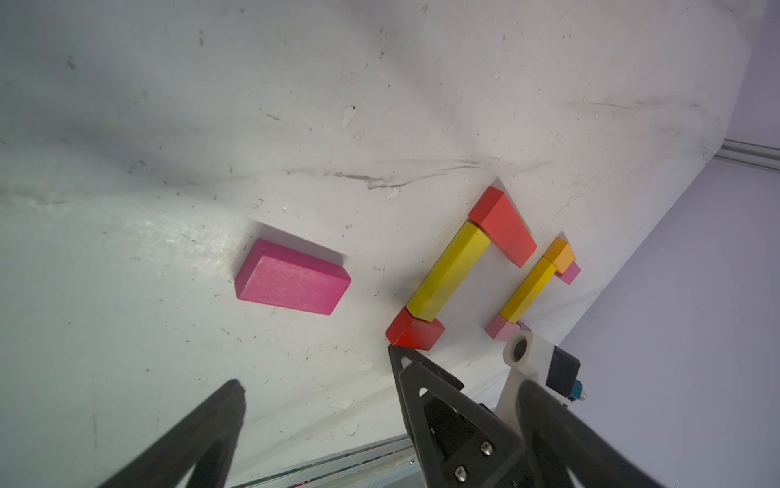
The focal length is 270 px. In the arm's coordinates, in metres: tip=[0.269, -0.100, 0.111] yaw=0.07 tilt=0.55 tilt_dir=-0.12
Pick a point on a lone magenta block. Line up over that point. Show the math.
Lone magenta block: pixel (291, 276)
Where the gripper would land: (307, 264)
Gap right in the image ≈ -0.010 m
Gap up in the image ≈ -0.002 m
Image right, in the arm's axes = (cos(yaw), sin(yaw)) = (cos(0.07), sin(0.07)) = (0.998, 0.070)
Image up, in the arm's axes = (-sin(yaw), cos(yaw)) = (-0.070, 0.998)
Move = gap right · image right + gap up · image up = -0.010 · (0.998, 0.070) + (-0.002) · (-0.070, 0.998) = (-0.010, -0.003) m
Goal = tip + move = (0.269, -0.100) + (-0.010, -0.003) = (0.259, -0.103) m
Distance to move = √((-0.010)² + (-0.003)²) = 0.010 m
Lined up before moving (within 0.02 m)? 0.010 < 0.02, so yes
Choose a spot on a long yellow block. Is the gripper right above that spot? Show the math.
Long yellow block: pixel (449, 270)
Where the gripper would land: (307, 264)
Gap right in the image ≈ 0.114 m
Gap up in the image ≈ -0.051 m
Image right, in the arm's axes = (cos(yaw), sin(yaw)) = (cos(0.07), sin(0.07)) = (0.998, 0.070)
Image up, in the arm's axes = (-sin(yaw), cos(yaw)) = (-0.070, 0.998)
Move = gap right · image right + gap up · image up = 0.114 · (0.998, 0.070) + (-0.051) · (-0.070, 0.998) = (0.117, -0.043) m
Goal = tip + move = (0.269, -0.100) + (0.117, -0.043) = (0.386, -0.143) m
Distance to move = √(0.117² + (-0.043)²) = 0.125 m
Lined up (within 0.02 m)? 0.125 ≥ 0.02, so no
